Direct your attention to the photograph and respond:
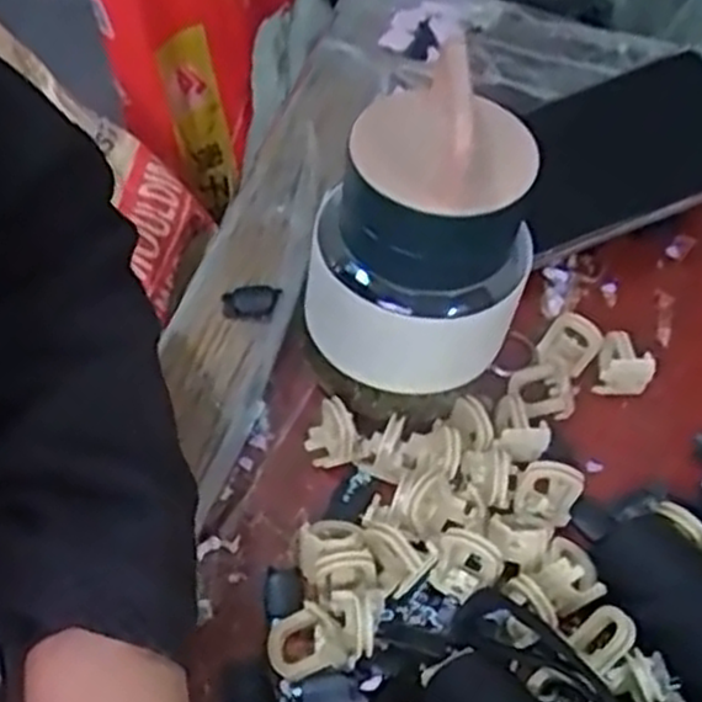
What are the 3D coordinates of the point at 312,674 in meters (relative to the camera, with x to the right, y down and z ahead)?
(-0.013, 0.106, 0.294)

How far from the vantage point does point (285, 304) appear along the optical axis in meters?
0.382

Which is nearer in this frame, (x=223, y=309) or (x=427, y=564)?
(x=427, y=564)

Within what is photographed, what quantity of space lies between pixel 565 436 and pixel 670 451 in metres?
0.041

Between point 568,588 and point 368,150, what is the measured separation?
6.27 inches

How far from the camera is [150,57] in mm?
894

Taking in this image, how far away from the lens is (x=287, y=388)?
0.375 metres

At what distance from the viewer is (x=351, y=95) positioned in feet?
1.572

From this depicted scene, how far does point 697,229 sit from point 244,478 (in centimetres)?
25.7

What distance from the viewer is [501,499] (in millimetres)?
346

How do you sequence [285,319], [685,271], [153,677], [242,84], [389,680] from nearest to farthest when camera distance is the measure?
[153,677] < [389,680] < [285,319] < [685,271] < [242,84]

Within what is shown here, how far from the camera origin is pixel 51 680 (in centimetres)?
21.5

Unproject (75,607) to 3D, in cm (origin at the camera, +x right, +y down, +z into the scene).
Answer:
(-6.8, 6.4, 22.2)

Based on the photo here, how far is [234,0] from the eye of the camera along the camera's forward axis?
940 mm

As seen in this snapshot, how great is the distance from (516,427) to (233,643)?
0.132 m

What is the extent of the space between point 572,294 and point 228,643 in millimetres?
224

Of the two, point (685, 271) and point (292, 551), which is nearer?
point (292, 551)

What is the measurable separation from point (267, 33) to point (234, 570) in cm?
59.9

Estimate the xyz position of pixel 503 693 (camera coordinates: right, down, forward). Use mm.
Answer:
(45, 103, 271)

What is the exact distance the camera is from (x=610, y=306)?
42.9cm

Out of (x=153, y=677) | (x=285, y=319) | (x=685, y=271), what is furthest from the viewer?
(x=685, y=271)

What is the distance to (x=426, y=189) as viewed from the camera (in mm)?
290

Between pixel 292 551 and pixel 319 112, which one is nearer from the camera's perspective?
pixel 292 551
